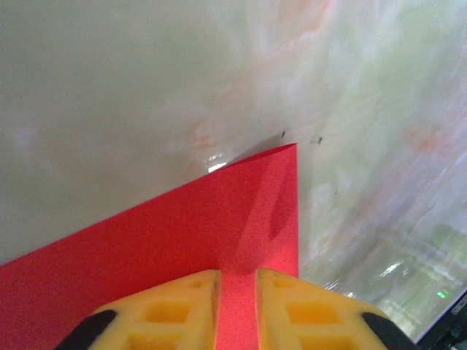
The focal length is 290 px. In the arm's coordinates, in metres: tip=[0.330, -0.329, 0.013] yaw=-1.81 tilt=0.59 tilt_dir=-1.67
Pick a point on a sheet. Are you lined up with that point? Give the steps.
Sheet: pixel (183, 233)
Going straight down, the gripper lands at: (236, 264)
Gap right in the picture ≈ -0.018 m
Gap up in the picture ≈ 0.020 m
Picture right, in the arm's axes = (cos(yaw), sin(yaw)) = (cos(-1.81), sin(-1.81)) = (-0.237, -0.972)
Picture up, in the arm's axes = (-sin(yaw), cos(yaw)) = (0.972, -0.237)
Move = gap right × picture right + gap up × picture up = -0.018 × (-0.237, -0.972) + 0.020 × (0.972, -0.237) = (0.024, 0.013) m
Target = tip + move = (0.330, -0.329) + (0.024, 0.013) = (0.354, -0.316) m
Length of the move = √(0.024² + 0.013²) = 0.027 m
Lined up (within 0.02 m)? 0.027 ≥ 0.02, so no
